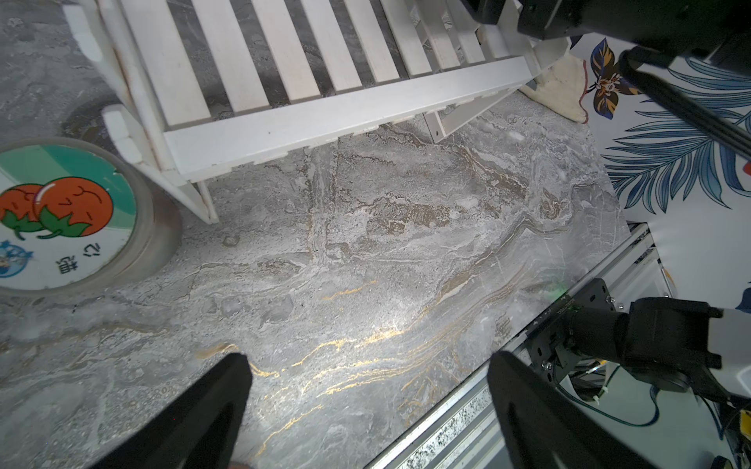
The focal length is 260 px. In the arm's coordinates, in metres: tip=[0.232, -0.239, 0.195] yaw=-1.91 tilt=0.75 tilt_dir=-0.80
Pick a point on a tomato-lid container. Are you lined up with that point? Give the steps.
Tomato-lid container: at (90, 230)
Going straight down, the gripper lands at: (300, 308)
Gap right in the image: about -0.130 m
Gap up in the image: about 0.055 m
Image right, in the arm's axes = (cos(yaw), sin(yaw)) = (cos(-1.91), sin(-1.91)) = (-0.333, -0.943)
Image up, in the arm's axes = (-sin(yaw), cos(yaw)) = (0.943, -0.333)
Move = gap right * image right + gap up * image up = -0.130 * (-0.333, -0.943) + 0.055 * (0.943, -0.333) = (0.095, 0.104) m
Goal = tip + move = (0.232, -0.239) + (0.095, 0.104) = (0.327, -0.135) m
Length of the move = sqrt(0.095^2 + 0.104^2) = 0.141 m
Lined up (within 0.02 m)? 0.141 >= 0.02, so no
